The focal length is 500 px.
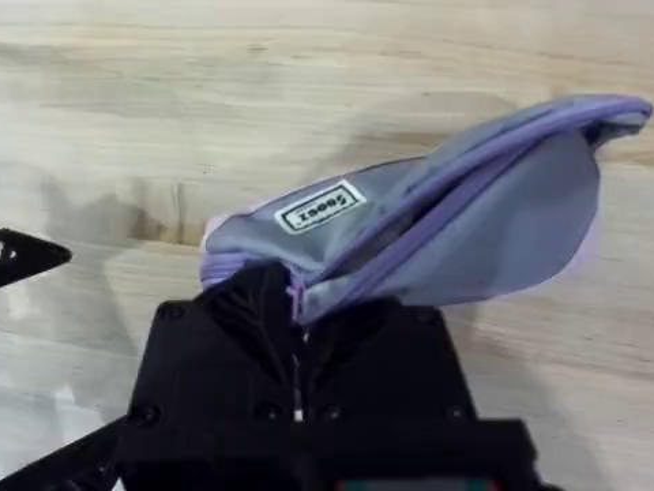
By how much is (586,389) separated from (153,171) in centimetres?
34.0

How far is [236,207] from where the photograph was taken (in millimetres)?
362

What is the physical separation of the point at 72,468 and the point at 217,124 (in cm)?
23.5

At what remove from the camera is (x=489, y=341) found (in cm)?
35.0

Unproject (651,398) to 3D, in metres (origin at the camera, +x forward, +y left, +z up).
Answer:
(0.342, -0.213, -0.101)

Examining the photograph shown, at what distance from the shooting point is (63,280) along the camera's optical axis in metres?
0.381

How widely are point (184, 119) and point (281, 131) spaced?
0.241 ft

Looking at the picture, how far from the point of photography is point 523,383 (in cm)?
35.0

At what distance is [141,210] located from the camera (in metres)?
0.370

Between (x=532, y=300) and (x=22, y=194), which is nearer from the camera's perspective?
(x=532, y=300)

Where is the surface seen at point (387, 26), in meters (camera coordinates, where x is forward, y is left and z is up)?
(0.340, -0.041, 0.149)

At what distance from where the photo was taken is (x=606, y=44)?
327mm

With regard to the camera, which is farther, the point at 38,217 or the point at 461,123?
the point at 38,217

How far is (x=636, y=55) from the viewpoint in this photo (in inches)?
12.81

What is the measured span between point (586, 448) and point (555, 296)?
0.346 ft

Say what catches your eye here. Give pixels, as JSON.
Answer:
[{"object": "pouch", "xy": [469, 224]}, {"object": "small white label", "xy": [322, 206]}]

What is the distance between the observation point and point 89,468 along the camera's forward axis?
0.831 ft
